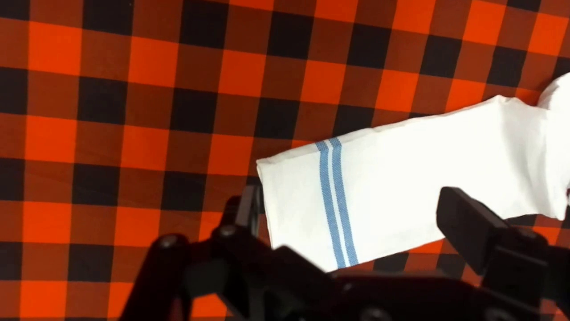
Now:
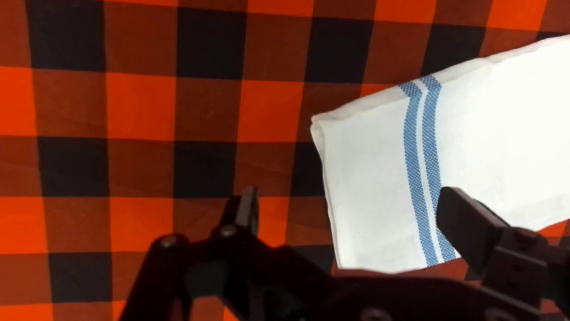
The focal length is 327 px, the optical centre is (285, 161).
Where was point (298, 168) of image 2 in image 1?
hidden
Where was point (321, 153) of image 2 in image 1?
[263, 184]
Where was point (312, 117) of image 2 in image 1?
[256, 161]
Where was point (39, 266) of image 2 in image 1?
[62, 253]
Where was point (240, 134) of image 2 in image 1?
[209, 168]
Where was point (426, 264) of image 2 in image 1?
[337, 266]
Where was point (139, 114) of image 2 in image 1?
[143, 152]
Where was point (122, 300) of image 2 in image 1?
[117, 282]
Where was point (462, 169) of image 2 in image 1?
[362, 200]
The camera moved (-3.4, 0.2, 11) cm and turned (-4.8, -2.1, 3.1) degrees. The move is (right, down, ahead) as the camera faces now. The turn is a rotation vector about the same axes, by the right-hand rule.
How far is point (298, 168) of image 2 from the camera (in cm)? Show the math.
Same point in image 1: hidden, so can't triangulate
Estimated depth ≈ 22.8 cm
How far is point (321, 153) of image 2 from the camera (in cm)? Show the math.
Same point in image 1: (263, 184)
Lens distortion: small
With the camera's turn undone = (263, 184) rotated by (4.8, 2.1, -3.1) degrees = (276, 157)
Shift in x = 276 − 321 = -45 px
Pixels from centre = 276 − 285 = -9 px
Depth = (focal length × move right − pixels from centre × move ahead) ÷ shift = (327 × (-3.4) − (-9) × 11) ÷ (-45) = (-1111.8 − (-99)) ÷ (-45) = -1012.8 ÷ (-45) = 22.5 cm
